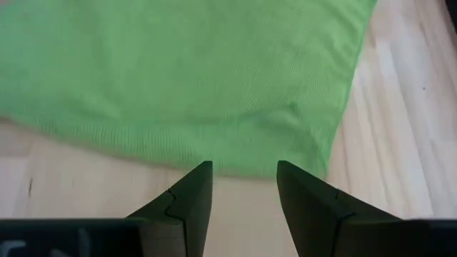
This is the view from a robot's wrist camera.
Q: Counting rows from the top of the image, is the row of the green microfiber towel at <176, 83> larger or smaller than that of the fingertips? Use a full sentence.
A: The row number is smaller for the green microfiber towel at <176, 83>.
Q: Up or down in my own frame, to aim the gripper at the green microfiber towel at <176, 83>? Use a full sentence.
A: In the gripper's frame, the vertical direction toward the green microfiber towel at <176, 83> is up.
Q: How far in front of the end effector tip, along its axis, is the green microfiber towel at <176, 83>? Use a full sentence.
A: The remaining forward travel before the fingers are even with the green microfiber towel at <176, 83> is 103 mm.
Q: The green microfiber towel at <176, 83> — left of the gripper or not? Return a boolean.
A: True
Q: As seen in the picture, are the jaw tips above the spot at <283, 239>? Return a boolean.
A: True.
